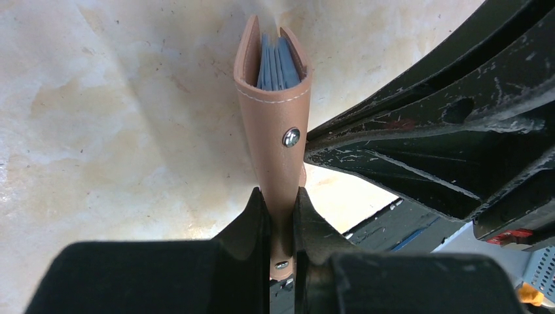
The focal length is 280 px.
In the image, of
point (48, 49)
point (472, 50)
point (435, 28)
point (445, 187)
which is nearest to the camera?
point (472, 50)

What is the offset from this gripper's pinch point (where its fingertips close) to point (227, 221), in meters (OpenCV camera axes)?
(-0.036, 0.023, 0.035)

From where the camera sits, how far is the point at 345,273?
3.9cm

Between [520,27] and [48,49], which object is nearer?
[520,27]

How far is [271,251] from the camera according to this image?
0.402 feet

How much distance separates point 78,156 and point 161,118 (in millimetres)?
40

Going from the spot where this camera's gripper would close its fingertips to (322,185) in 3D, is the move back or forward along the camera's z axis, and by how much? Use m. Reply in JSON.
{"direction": "forward", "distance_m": 0.068}

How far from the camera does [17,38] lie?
103mm

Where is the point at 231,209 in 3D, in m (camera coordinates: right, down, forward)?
(-0.033, 0.034, 0.182)

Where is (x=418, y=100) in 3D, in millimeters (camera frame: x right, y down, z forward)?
(48, -20, 99)

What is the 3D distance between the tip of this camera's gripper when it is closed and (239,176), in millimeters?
38

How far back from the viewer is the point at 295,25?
15.5 centimetres

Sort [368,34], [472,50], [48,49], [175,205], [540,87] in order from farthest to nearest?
[368,34] → [175,205] → [48,49] → [472,50] → [540,87]

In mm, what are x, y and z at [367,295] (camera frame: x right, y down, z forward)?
(10, 16, 33)

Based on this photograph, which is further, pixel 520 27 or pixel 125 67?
pixel 125 67

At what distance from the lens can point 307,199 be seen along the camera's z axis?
0.403 feet

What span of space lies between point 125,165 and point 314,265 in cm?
12.0

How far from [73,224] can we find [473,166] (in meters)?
0.183

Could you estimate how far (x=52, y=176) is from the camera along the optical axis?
0.125m

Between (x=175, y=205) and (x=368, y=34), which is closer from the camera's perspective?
(x=175, y=205)

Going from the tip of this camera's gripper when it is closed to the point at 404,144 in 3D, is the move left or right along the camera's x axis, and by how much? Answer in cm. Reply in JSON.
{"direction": "right", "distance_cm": 5.0}

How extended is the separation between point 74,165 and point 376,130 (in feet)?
0.437

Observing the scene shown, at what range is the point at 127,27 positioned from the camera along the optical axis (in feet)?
0.386

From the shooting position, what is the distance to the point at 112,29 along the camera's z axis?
0.116 m

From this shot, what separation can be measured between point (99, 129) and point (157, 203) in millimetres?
50

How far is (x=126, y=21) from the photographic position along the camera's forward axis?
0.117m

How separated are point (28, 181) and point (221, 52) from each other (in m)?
0.104
